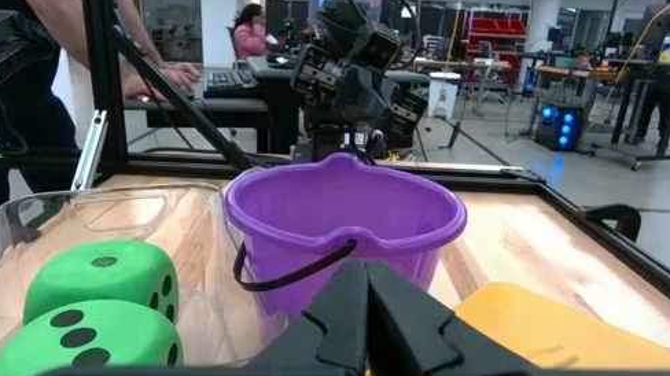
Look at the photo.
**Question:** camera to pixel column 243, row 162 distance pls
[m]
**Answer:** 0.75 m

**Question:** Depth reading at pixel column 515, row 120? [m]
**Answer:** 5.59 m

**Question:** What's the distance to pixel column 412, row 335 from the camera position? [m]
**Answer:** 0.07 m

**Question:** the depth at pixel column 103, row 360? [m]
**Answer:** 0.22 m

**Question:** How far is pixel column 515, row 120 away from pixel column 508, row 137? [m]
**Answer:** 0.60 m

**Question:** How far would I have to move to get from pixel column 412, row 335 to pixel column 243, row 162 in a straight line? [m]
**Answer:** 0.70 m

